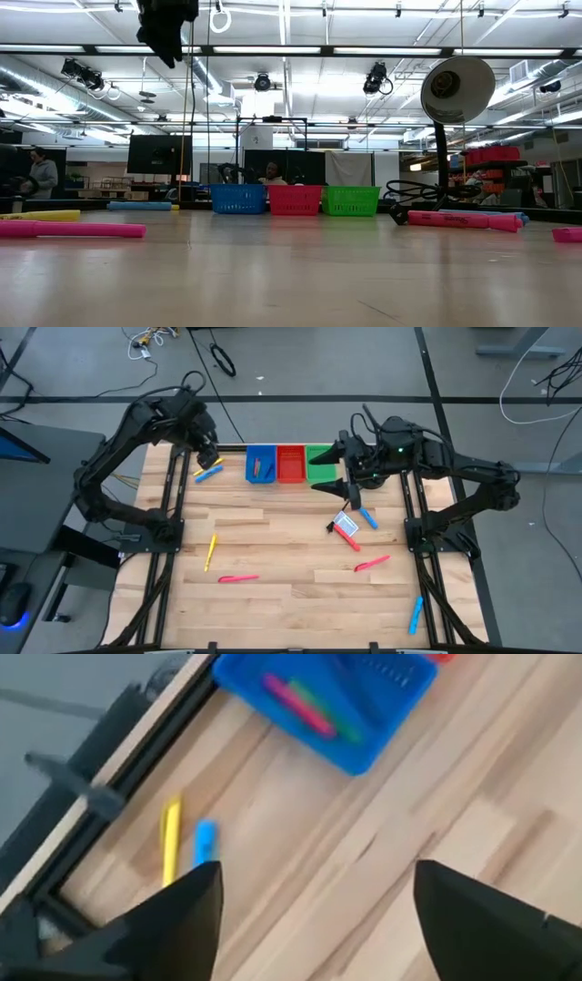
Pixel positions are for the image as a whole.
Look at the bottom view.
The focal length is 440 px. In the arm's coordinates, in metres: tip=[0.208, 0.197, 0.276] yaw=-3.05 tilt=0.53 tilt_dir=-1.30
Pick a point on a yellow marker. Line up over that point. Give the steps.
Yellow marker: at (171, 838)
Going straight down, the gripper lands at: (329, 882)
Error right in the picture ~ -0.143 m
Error up in the picture ~ 0.041 m
Picture right, in the arm's axes = (cos(yaw), sin(yaw)) = (cos(-3.05), sin(-3.05)) = (-0.996, -0.091)
Picture up, in the arm's axes = (-sin(yaw), cos(yaw)) = (0.091, -0.996)
Move = error right * picture right + error up * picture up = -0.143 * (-0.996, -0.091) + 0.041 * (0.091, -0.996) = (0.146, -0.028) m
Target = tip + move = (0.208, 0.197) + (0.146, -0.028) = (0.354, 0.169) m
Distance to move = sqrt(0.146**2 + (-0.028)**2) = 0.149 m
Lined up to begin with (within 0.02 m)? 0.149 >= 0.02, so no
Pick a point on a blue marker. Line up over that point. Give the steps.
Blue marker: at (204, 841)
Going straight down, the gripper lands at: (329, 882)
Error right in the picture ~ -0.113 m
Error up in the picture ~ 0.037 m
Picture right, in the arm's axes = (cos(yaw), sin(yaw)) = (cos(-3.05), sin(-3.05)) = (-0.996, -0.091)
Picture up, in the arm's axes = (-sin(yaw), cos(yaw)) = (0.091, -0.996)
Move = error right * picture right + error up * picture up = -0.113 * (-0.996, -0.091) + 0.037 * (0.091, -0.996) = (0.116, -0.027) m
Target = tip + move = (0.208, 0.197) + (0.116, -0.027) = (0.324, 0.170) m
Distance to move = sqrt(0.116**2 + (-0.027)**2) = 0.119 m
Lined up to begin with (within 0.02 m)? 0.119 >= 0.02, so no
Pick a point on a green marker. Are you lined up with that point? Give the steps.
Green marker: at (326, 712)
Going straight down, the gripper lands at: (329, 882)
Error right in the picture ~ 0.000 m
Error up in the picture ~ 0.156 m
Picture right, in the arm's axes = (cos(yaw), sin(yaw)) = (cos(-3.05), sin(-3.05)) = (-0.996, -0.091)
Picture up, in the arm's axes = (-sin(yaw), cos(yaw)) = (0.091, -0.996)
Move = error right * picture right + error up * picture up = 0.000 * (-0.996, -0.091) + 0.156 * (0.091, -0.996) = (0.014, -0.155) m
Target = tip + move = (0.208, 0.197) + (0.014, -0.155) = (0.222, 0.042) m
Distance to move = sqrt(0.014**2 + (-0.155)**2) = 0.156 m
Lined up (within 0.02 m)? 0.156 >= 0.02, so no
